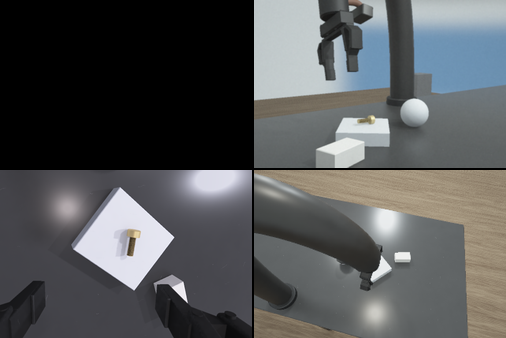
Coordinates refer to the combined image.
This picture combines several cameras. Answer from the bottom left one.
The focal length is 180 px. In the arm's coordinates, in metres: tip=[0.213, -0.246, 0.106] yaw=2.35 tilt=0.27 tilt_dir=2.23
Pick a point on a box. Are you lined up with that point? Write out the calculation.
Box: at (114, 241)
Going straight down, the gripper lands at: (79, 252)
Error right in the picture: about 0.038 m
Error up in the picture: about 0.017 m
Picture right, in the arm's axes = (cos(yaw), sin(yaw)) = (cos(2.35), sin(2.35)) = (-0.703, 0.711)
Picture up, in the arm's axes = (-sin(yaw), cos(yaw)) = (-0.711, -0.703)
Move = error right * picture right + error up * picture up = 0.038 * (-0.703, 0.711) + 0.017 * (-0.711, -0.703) = (-0.039, 0.015) m
New position = tip + move = (0.213, -0.246) + (-0.039, 0.015) = (0.174, -0.231) m
Length of the move = sqrt((-0.039)^2 + 0.015^2) = 0.042 m
Lined up (within 0.02 m)? 0.042 >= 0.02, so no
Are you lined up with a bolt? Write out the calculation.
Bolt: at (132, 240)
Going straight down, the gripper lands at: (79, 252)
Error right in the picture: about 0.055 m
Error up in the picture: about 0.020 m
Picture right, in the arm's axes = (cos(yaw), sin(yaw)) = (cos(2.35), sin(2.35)) = (-0.703, 0.711)
Picture up, in the arm's axes = (-sin(yaw), cos(yaw)) = (-0.711, -0.703)
Move = error right * picture right + error up * picture up = 0.055 * (-0.703, 0.711) + 0.020 * (-0.711, -0.703) = (-0.053, 0.025) m
New position = tip + move = (0.213, -0.246) + (-0.053, 0.025) = (0.160, -0.221) m
Length of the move = sqrt((-0.053)^2 + 0.025^2) = 0.059 m
Lined up (within 0.02 m)? 0.059 >= 0.02, so no
